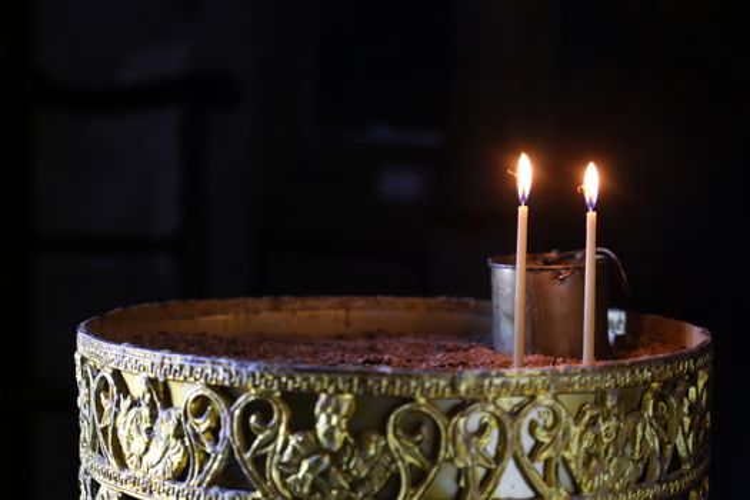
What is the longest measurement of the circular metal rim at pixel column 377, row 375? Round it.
40 cm
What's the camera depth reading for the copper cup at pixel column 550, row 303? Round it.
121 cm
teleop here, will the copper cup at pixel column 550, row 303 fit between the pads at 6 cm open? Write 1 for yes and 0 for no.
0
